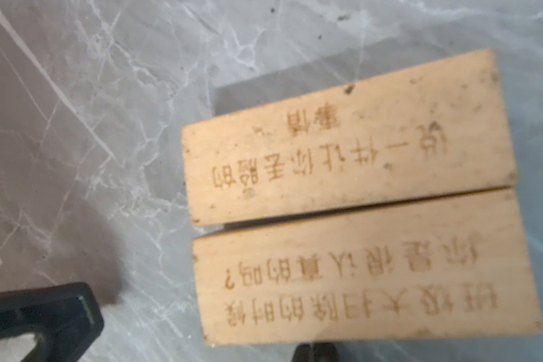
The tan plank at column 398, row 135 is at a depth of 7.9 centimetres.
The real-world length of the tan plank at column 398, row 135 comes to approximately 7.4 centimetres.
